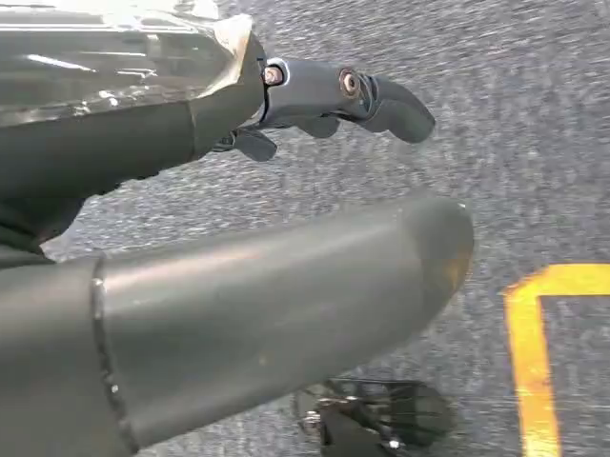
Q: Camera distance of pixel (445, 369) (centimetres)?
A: Approx. 47.7 centimetres
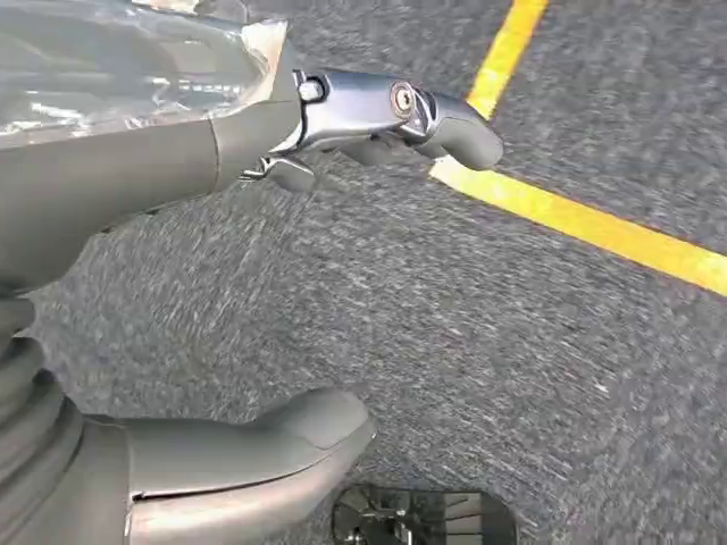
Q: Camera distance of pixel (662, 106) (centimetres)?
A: Approx. 49.0 centimetres
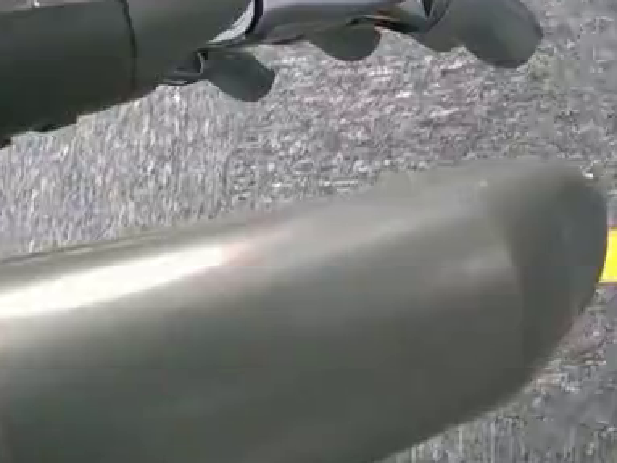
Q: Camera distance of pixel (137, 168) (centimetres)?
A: Approx. 63.7 centimetres
